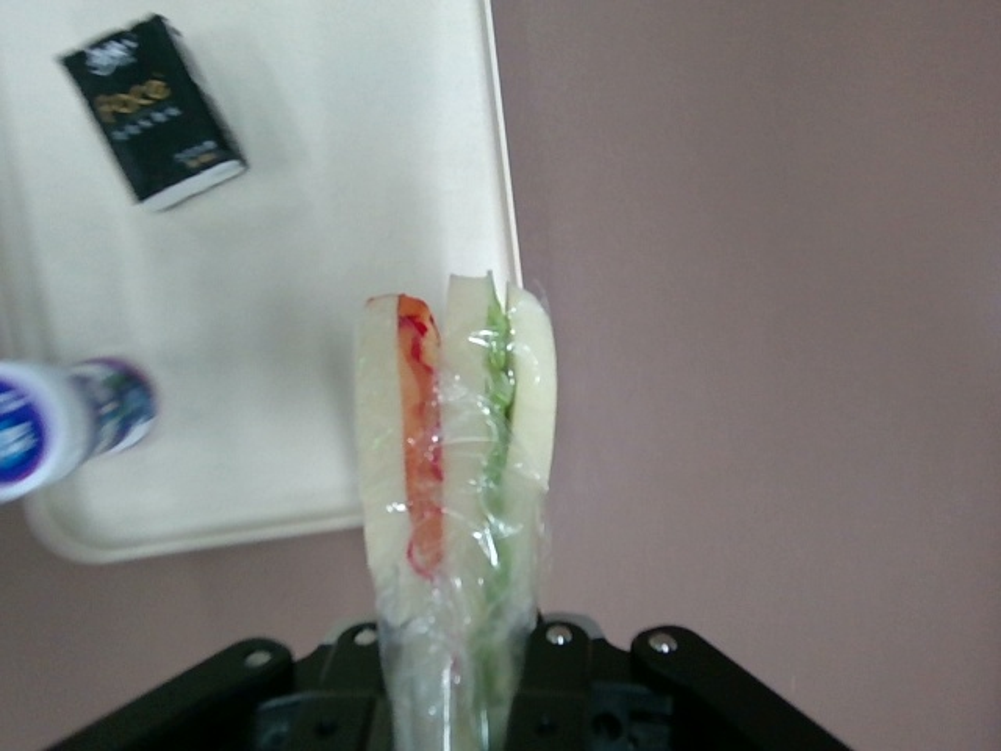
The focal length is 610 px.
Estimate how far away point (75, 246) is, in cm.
30.9
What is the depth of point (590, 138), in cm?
33.4
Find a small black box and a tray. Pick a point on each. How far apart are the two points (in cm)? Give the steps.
Small black box: at (175, 149), depth ≈ 28.4 cm
Tray: at (360, 105), depth ≈ 31.8 cm
Difference in the image plane ≈ 8.7 cm
Depth difference = 31.8 - 28.4 = 3.4 cm
Total distance = √(difference in the image plane² + depth difference²) = √(8.7² + 3.4²) = 9.3 cm
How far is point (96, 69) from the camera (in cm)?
27.8
